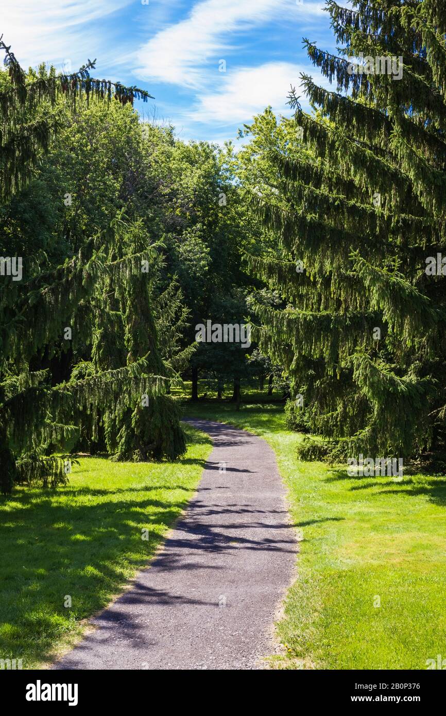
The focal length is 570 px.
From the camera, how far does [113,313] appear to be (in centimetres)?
1382

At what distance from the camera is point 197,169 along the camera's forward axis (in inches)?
1560

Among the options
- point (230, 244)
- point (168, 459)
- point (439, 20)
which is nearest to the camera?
point (439, 20)

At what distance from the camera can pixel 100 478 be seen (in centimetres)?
1577

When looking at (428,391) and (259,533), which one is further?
(428,391)

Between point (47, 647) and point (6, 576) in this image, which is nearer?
point (47, 647)

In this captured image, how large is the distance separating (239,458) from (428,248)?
948 centimetres

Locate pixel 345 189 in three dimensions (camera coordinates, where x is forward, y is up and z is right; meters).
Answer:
(15.88, 4.66, 3.41)

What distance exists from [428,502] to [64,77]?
1157cm

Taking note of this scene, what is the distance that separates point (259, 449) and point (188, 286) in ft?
56.7

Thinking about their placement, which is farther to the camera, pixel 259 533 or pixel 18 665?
pixel 259 533

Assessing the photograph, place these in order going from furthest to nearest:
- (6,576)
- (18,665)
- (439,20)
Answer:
(439,20), (6,576), (18,665)

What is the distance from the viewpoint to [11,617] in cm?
661

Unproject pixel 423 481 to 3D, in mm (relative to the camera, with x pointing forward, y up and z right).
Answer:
(14289, -3080, 4995)

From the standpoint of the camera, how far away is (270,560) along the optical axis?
9.03 metres

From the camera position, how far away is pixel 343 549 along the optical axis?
9.38 m

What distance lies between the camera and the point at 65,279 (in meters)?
11.0

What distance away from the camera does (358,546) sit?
9.54m

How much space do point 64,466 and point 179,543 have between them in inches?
203

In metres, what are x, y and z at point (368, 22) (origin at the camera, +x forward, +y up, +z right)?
(15.30, 8.96, 3.89)

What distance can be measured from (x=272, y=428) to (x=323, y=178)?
1594cm

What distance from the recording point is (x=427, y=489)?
532 inches

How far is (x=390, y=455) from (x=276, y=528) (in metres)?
4.88
